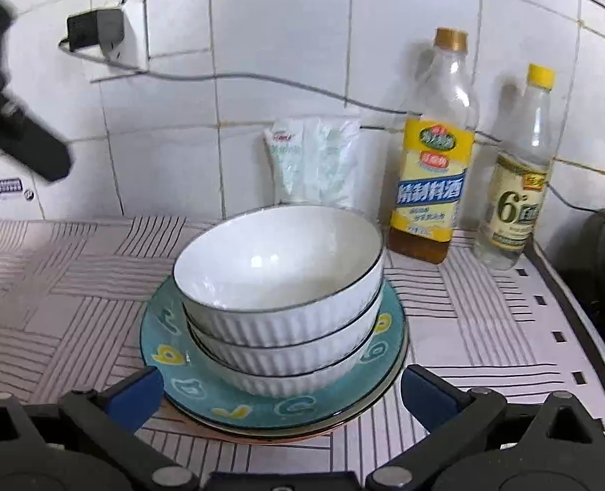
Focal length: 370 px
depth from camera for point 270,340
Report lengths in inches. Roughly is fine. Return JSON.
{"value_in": 7}
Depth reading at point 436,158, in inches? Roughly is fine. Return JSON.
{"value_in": 14}
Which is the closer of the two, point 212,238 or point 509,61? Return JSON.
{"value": "point 212,238"}
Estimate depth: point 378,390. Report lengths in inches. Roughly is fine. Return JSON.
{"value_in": 9}
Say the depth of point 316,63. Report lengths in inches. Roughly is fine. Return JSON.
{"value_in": 15}
